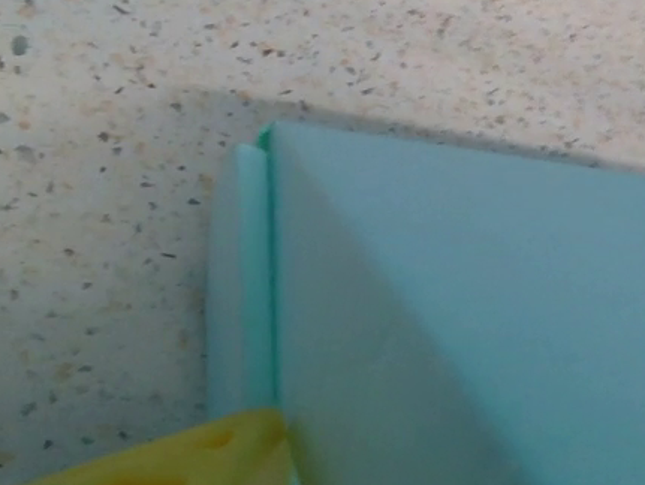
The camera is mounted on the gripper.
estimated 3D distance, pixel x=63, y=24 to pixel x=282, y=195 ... 8 centimetres
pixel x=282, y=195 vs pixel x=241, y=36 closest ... Pixel x=282, y=195
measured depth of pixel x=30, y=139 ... 14 centimetres
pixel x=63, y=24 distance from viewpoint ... 15 centimetres
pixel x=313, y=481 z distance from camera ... 9 centimetres
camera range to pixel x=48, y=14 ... 15 centimetres
